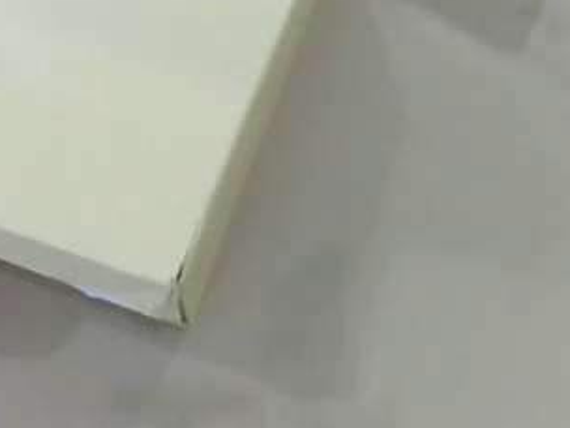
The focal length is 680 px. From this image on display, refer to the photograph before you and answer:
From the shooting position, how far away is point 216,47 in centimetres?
34.8

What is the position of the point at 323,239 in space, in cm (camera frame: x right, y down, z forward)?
(2.5, 1.6, 44.9)

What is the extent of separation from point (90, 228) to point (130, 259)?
0.03 meters

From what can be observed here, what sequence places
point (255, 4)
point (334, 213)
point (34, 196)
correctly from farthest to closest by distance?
1. point (334, 213)
2. point (255, 4)
3. point (34, 196)

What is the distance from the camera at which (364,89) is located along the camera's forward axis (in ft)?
1.60

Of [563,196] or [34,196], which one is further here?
[563,196]

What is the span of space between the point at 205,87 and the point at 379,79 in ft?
0.62

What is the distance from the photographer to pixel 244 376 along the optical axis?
415 millimetres

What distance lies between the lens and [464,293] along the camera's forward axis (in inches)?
17.63

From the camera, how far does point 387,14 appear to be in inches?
20.16

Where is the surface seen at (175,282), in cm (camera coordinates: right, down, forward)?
(-5.0, 3.1, 30.8)

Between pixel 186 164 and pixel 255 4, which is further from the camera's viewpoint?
pixel 255 4

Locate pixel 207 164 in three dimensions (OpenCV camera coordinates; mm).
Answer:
(-37, -24, 327)

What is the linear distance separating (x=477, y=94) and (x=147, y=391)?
1.045 ft

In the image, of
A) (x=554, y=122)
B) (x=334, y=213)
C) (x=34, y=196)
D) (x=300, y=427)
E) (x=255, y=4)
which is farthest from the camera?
(x=554, y=122)

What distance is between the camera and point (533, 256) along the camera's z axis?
46.3cm

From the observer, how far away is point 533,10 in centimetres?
53.3

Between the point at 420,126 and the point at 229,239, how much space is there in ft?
0.53

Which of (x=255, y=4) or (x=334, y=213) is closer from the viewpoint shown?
(x=255, y=4)

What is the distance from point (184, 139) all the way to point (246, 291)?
5.36 inches

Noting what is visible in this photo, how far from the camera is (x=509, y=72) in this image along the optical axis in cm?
50.9

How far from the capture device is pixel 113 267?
0.31 m

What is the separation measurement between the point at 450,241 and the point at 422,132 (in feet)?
0.27
